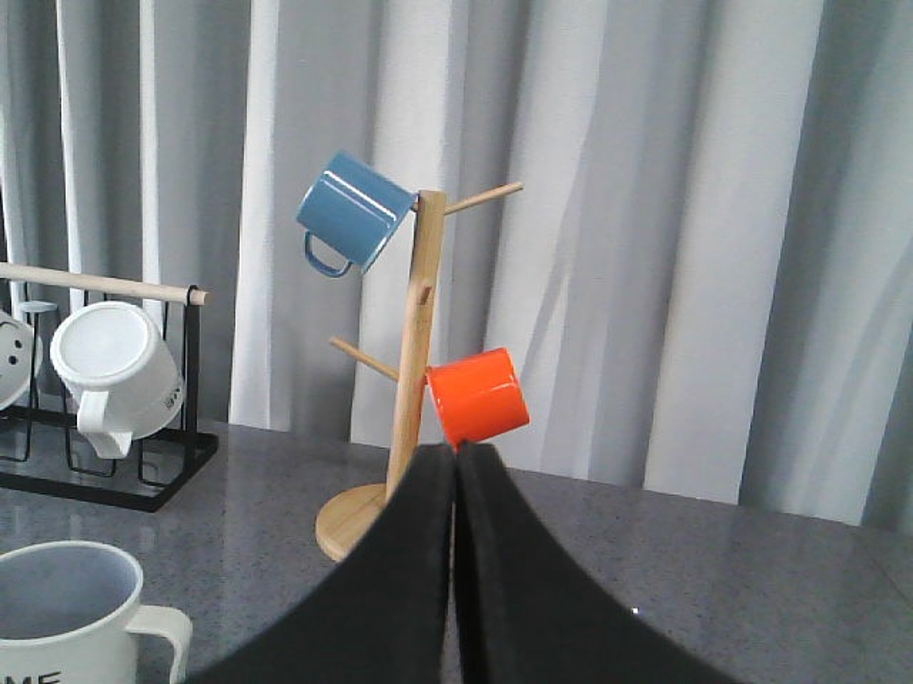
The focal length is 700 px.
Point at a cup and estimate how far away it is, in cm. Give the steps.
Position in the image: (353, 210)
Opposite edges: (307, 191), (384, 244)
Apparent size = √((384 - 307)² + (244 - 191)²) = 93 px
Real size ≈ 6.7 cm
Depth = focal length · real size / apparent size = 700 · 6.7 / 93 = 50.4 cm
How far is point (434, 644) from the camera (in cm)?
6.2
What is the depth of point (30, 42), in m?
0.714
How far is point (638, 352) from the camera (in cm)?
71.8
